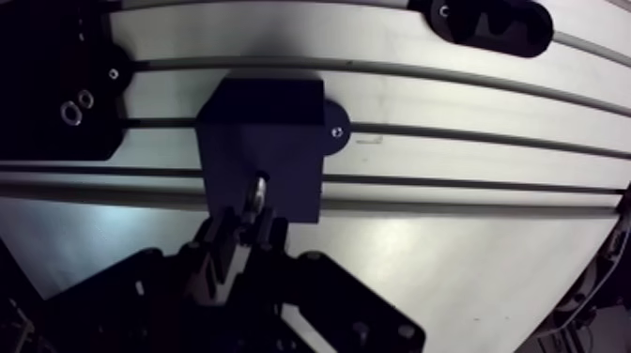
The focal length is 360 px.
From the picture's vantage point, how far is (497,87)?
253mm

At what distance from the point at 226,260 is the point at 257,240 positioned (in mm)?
22

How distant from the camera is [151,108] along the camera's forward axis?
10.39 inches

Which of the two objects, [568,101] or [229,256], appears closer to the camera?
[229,256]

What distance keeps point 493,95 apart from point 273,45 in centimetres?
17.4

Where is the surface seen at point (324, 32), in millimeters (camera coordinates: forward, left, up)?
(230, -9, 105)

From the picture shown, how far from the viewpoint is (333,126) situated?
26.4 centimetres

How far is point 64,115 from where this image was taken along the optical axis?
255 mm

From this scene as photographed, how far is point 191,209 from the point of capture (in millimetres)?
316

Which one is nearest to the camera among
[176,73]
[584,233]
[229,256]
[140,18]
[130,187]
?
[229,256]

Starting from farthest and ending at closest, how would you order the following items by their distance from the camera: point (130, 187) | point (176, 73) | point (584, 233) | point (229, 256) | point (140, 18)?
point (584, 233)
point (130, 187)
point (176, 73)
point (140, 18)
point (229, 256)

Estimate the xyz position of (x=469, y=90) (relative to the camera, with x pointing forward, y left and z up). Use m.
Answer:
(0.254, -0.123, 0.074)

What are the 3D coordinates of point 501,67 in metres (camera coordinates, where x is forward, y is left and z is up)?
(0.239, -0.147, 0.092)

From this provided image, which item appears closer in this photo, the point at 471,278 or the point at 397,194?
the point at 397,194

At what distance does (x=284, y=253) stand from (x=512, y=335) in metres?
0.528

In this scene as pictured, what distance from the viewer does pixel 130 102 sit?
260 millimetres

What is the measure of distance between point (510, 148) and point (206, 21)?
0.270 meters

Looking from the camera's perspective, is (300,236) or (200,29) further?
(300,236)

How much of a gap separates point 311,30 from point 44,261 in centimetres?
43.5

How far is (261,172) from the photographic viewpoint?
21.3 cm

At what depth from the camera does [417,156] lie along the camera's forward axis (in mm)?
291

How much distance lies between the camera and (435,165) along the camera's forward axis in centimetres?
29.6

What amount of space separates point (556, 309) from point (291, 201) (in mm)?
491
